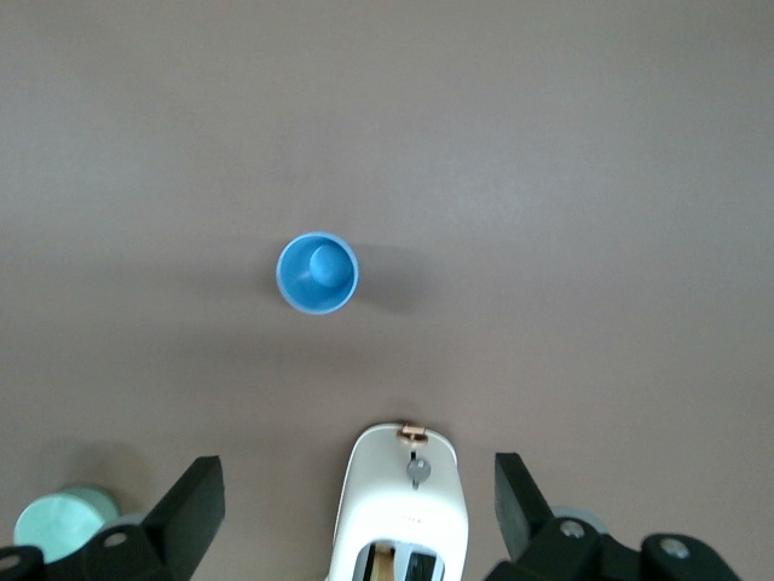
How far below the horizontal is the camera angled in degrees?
Roughly 82 degrees
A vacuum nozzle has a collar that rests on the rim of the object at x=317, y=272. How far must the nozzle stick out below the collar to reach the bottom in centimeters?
Roughly 8 cm
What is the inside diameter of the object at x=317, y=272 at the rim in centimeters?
Roughly 8 cm
